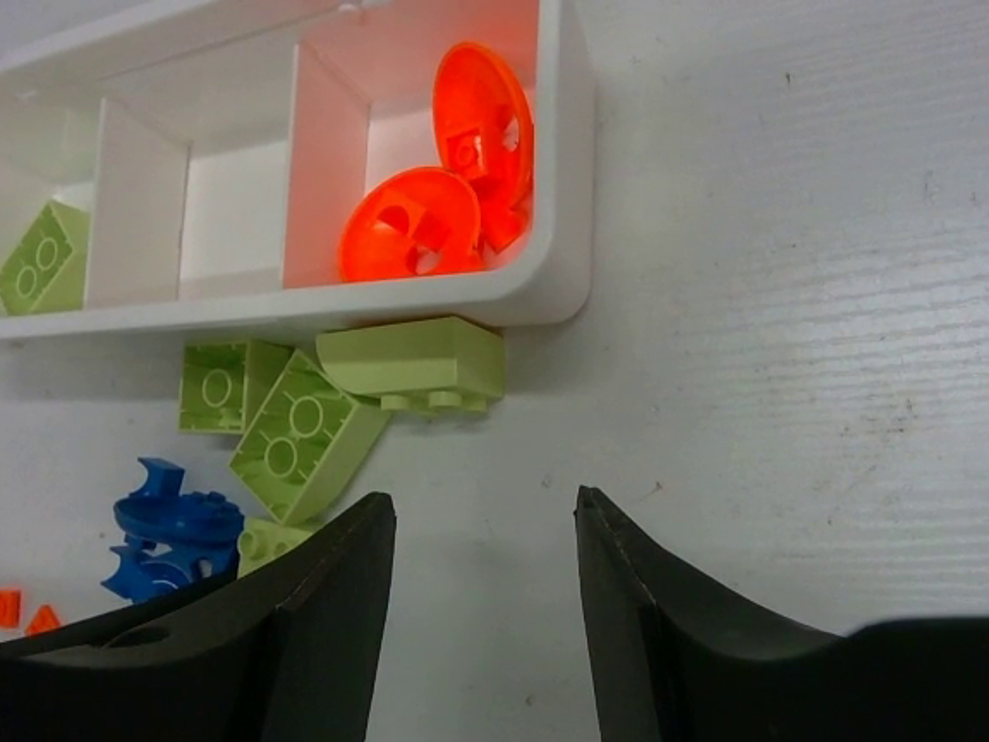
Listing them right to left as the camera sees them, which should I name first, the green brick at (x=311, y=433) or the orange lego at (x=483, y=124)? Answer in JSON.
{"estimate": "the orange lego"}

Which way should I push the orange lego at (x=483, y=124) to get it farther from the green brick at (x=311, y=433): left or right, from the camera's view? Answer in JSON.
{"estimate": "right"}

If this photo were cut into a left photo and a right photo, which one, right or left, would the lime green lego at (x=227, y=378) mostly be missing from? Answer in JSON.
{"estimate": "right"}

